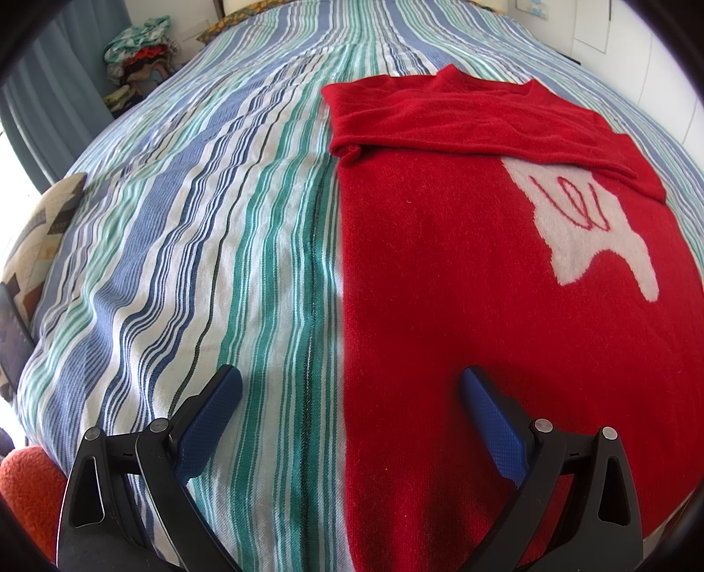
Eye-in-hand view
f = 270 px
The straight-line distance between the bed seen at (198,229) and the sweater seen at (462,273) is 16.7 cm.
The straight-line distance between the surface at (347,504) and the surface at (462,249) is 12.4 cm.
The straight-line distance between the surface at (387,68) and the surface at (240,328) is 39.5 cm.
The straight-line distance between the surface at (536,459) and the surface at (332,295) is 10.6 cm.
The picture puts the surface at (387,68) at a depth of 29.3 cm.
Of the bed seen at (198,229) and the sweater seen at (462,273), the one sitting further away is the bed.
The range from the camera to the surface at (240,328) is 12.6 cm.
